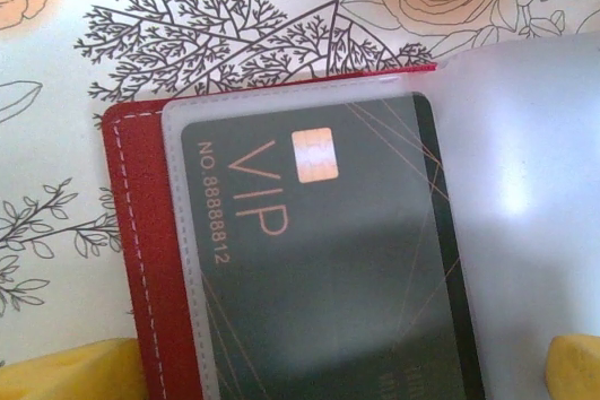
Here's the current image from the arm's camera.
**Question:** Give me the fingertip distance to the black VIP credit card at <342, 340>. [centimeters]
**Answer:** 0.6

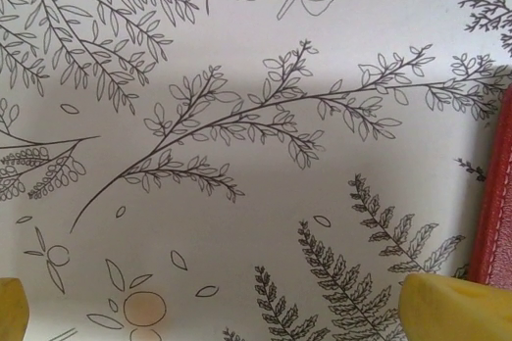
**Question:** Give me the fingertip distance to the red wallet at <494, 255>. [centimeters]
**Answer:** 7.5

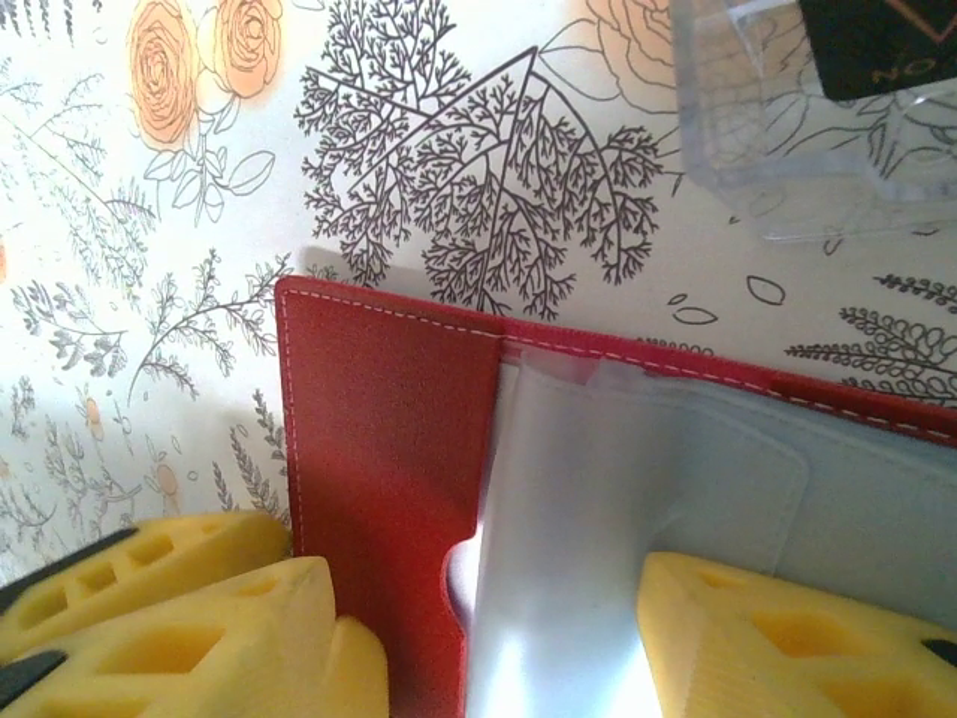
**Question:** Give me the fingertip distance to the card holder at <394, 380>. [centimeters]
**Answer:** 4.3

